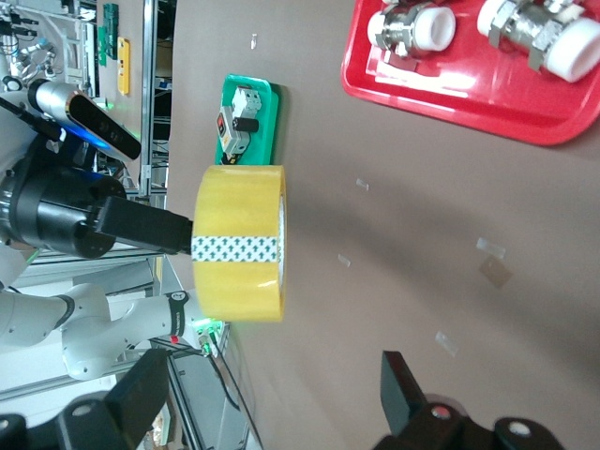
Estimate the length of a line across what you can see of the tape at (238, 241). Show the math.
Actual span ≈ 10.4 cm
Edges: (238, 166), (238, 320)
Span in pixels = 320 − 166 = 154 px
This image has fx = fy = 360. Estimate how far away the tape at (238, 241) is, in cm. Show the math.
Depth = focal length × actual span / span in pixels = 360 × 10.4 / 154 = 24.3 cm
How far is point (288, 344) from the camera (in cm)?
75.1
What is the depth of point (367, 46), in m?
0.501
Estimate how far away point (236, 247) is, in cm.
22.2
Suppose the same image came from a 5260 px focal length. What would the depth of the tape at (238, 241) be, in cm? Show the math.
Depth = focal length × actual span / span in pixels = 5260 × 10.4 / 154 = 355.2 cm
